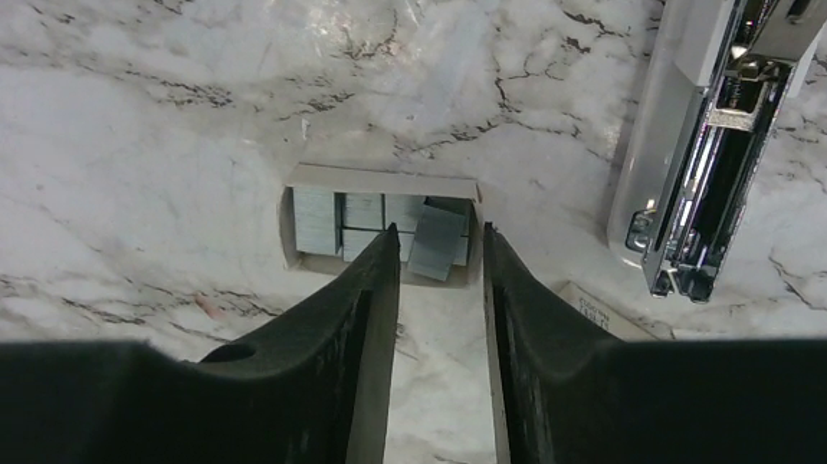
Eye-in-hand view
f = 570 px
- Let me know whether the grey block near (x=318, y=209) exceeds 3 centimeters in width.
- no
